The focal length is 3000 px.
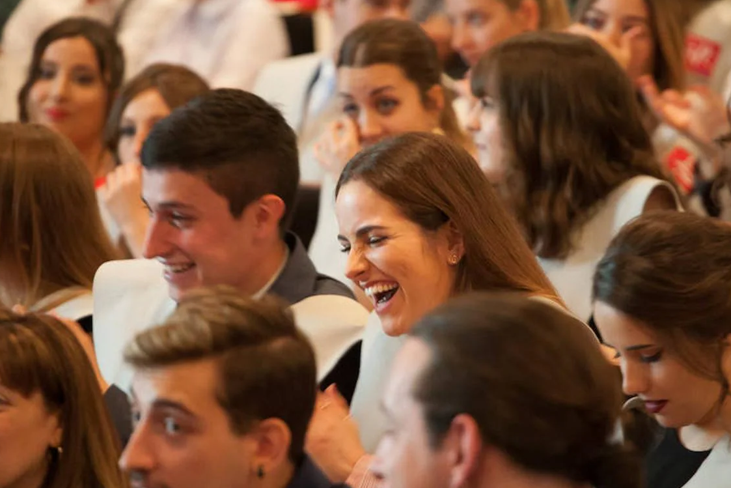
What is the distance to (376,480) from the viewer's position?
4.92 metres

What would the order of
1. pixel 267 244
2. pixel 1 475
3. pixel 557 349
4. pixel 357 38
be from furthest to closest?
pixel 357 38 > pixel 267 244 > pixel 1 475 > pixel 557 349

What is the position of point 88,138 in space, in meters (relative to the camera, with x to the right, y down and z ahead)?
(-0.89, -0.34, 9.64)

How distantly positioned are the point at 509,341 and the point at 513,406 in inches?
3.8

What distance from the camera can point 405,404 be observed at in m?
3.40

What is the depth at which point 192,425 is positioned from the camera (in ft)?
12.9

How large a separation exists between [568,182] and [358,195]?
5.14ft

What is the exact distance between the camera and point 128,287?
646 centimetres

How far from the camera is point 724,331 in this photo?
4.72 m

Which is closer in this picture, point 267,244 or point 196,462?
point 196,462

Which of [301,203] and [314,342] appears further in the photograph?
[301,203]

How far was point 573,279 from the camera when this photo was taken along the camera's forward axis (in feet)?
21.9

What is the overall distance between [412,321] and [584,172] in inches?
62.3

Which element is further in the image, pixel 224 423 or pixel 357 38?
pixel 357 38

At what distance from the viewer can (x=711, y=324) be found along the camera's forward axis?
469 cm

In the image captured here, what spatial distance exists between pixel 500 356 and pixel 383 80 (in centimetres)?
437

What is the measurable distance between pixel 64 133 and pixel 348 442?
175 inches

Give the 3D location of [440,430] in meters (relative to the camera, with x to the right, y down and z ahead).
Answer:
(0.08, 0.21, 3.32)

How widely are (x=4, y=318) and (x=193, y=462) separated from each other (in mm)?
1423

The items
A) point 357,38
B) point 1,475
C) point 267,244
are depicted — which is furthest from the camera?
point 357,38

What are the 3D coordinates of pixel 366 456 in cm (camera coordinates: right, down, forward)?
(0, 36, 510)

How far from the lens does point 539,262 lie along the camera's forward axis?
6850mm

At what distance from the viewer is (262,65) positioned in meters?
10.7
